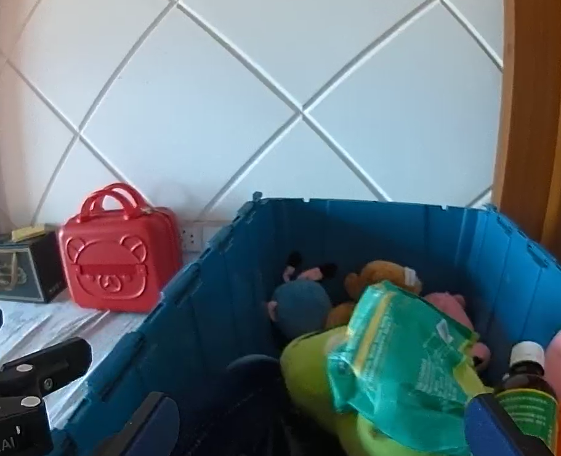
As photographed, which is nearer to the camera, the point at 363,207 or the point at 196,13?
the point at 363,207

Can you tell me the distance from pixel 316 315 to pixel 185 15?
71.8cm

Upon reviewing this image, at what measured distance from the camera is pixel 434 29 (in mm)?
691

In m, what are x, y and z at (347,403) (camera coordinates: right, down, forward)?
(0.032, 0.086, 0.170)

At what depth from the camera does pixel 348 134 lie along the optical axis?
0.80 m

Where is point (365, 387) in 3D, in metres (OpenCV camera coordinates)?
(0.039, 0.074, 0.163)

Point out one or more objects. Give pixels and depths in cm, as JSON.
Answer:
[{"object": "teal packet", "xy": [391, 368], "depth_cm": 16.7}, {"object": "green plush", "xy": [379, 448], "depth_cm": 19.0}, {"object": "blue container", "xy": [452, 251], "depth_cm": 58.9}, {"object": "dark bottle", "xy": [526, 397], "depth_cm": 16.9}]

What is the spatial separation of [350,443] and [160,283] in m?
0.64

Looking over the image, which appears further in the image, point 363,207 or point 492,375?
point 363,207

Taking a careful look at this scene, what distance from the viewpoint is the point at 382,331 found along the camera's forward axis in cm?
19.0

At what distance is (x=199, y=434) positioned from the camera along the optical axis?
0.24m

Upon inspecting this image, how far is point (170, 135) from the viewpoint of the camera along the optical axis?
2.807 ft

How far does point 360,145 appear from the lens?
31.50 inches

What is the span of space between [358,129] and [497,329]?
50.8 centimetres

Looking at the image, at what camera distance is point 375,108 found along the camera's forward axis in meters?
0.77

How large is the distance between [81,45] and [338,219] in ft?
2.64

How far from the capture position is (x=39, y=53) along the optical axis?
2.714 ft

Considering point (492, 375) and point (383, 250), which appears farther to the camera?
point (383, 250)
